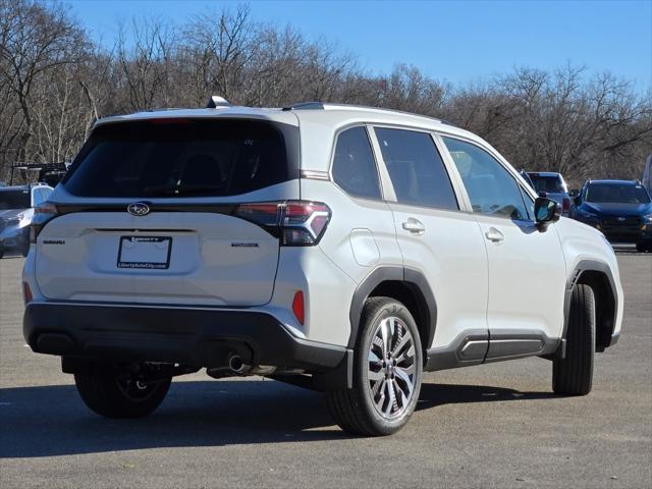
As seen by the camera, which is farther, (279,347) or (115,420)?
(115,420)

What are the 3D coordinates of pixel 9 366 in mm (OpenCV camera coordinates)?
(-2596, 999, 10750)

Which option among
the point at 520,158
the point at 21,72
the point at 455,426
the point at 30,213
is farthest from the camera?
the point at 520,158

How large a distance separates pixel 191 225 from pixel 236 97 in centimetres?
4039

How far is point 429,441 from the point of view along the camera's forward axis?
7.48 m

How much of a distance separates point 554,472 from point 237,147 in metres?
2.41

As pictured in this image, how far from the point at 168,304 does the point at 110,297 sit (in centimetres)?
38

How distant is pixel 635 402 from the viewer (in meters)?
9.05

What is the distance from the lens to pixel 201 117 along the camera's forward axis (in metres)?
7.23

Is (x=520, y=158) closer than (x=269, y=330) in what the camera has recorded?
No

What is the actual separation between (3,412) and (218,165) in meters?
2.42

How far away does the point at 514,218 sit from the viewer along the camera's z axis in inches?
348

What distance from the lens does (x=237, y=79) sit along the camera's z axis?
160 ft

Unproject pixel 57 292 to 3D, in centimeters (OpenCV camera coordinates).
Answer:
(-151, 27, 737)

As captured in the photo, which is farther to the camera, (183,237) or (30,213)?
(30,213)

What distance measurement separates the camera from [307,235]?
683 cm

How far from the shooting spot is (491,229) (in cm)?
847

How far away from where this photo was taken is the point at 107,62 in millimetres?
55250

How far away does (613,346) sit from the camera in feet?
40.9

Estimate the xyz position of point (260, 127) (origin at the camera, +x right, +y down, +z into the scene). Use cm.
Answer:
(-36, -64, 715)

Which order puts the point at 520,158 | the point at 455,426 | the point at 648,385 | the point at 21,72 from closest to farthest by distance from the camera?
1. the point at 455,426
2. the point at 648,385
3. the point at 21,72
4. the point at 520,158

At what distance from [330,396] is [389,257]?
0.85 meters

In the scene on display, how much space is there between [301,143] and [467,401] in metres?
2.87
